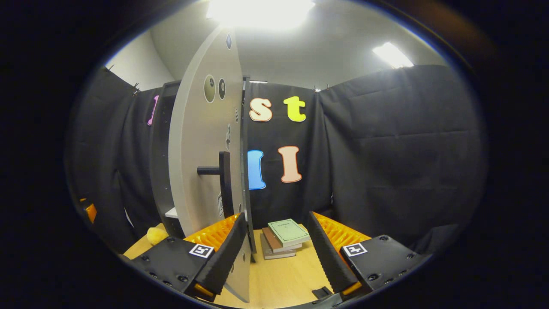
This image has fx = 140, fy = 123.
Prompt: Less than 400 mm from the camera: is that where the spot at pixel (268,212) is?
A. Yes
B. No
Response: B.

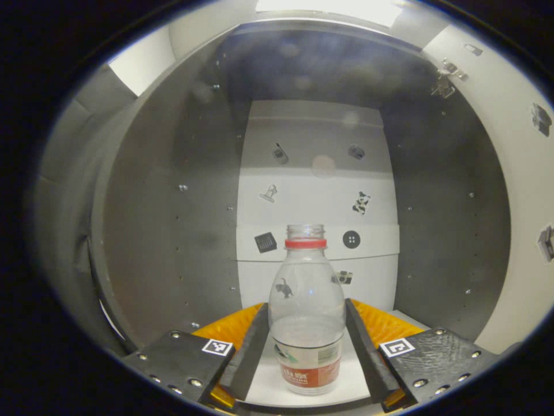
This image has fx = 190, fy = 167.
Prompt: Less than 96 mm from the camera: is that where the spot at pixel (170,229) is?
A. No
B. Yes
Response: A.

